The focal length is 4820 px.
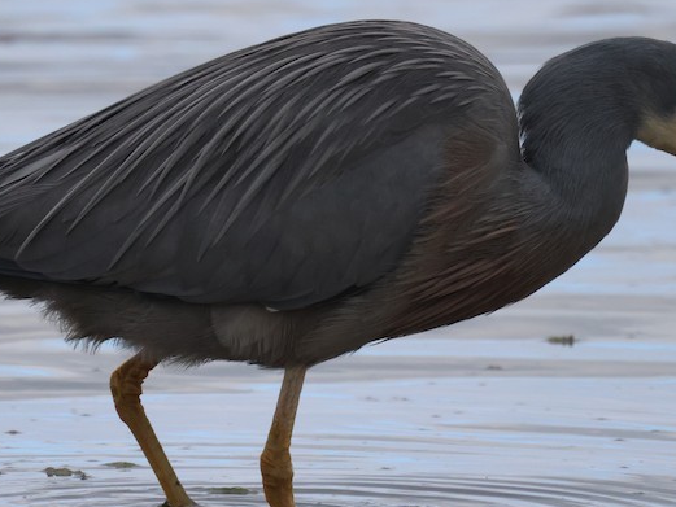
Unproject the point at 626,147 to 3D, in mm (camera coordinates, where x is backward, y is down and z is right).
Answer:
(-14397, -318, 860)

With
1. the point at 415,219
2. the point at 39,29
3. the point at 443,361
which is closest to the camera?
the point at 415,219

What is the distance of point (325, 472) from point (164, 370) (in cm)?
310

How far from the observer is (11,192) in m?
14.0

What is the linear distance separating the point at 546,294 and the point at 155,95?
4.79 m

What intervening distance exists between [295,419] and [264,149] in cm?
113

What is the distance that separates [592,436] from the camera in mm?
15115

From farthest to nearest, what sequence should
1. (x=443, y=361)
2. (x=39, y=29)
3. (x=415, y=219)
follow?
(x=39, y=29)
(x=443, y=361)
(x=415, y=219)

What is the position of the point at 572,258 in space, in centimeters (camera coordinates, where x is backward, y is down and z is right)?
(-1421, 2, 69)

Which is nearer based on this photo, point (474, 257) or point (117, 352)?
point (474, 257)

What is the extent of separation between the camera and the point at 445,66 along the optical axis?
14.0m

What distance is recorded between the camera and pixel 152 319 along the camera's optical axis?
13878mm

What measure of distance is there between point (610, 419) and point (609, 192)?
5.08ft

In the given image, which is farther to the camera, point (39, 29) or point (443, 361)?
point (39, 29)

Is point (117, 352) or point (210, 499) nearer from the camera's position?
point (210, 499)

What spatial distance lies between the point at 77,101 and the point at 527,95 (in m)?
11.3

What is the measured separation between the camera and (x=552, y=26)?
29.7m

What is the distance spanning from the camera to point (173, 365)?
14.5 m

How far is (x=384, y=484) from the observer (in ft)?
46.5

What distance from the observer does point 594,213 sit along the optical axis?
1408 cm

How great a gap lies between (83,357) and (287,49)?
311 cm

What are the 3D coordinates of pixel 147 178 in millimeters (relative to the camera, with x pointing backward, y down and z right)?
(-14044, -219, -554)

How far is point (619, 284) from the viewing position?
1927 cm
